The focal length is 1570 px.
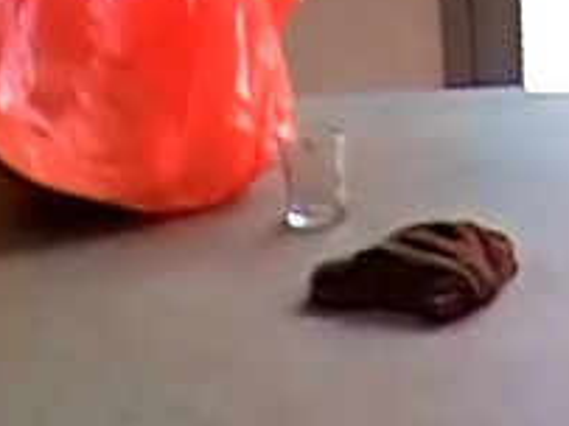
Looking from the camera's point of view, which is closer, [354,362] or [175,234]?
[354,362]

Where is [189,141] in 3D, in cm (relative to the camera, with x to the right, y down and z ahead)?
(-7.3, -5.5, 122.6)

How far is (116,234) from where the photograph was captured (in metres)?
1.214

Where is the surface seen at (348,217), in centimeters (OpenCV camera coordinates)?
(4.9, 0.3, 118.8)

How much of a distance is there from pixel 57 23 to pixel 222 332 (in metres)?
0.358

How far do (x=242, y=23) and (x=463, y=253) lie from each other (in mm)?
325

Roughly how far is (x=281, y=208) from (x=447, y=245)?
0.199 m

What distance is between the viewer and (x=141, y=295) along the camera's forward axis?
107.8cm

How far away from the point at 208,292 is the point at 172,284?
0.033 m

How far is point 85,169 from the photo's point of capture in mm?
1229

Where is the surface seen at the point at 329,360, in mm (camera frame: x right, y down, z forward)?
(28, 93, 993)

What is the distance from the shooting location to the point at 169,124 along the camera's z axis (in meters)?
1.231

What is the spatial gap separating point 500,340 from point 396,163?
23.7cm

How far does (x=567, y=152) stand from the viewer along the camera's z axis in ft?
4.022

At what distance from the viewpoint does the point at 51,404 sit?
967mm

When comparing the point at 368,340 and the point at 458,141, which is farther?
the point at 458,141

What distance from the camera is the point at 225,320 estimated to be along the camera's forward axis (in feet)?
3.366

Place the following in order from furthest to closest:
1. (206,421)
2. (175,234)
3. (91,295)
(175,234)
(91,295)
(206,421)

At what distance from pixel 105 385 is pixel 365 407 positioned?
0.521 feet

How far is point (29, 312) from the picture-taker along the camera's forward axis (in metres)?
1.074

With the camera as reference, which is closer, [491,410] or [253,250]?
[491,410]

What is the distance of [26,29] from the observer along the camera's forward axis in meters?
1.251

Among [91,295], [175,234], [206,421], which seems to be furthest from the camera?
[175,234]
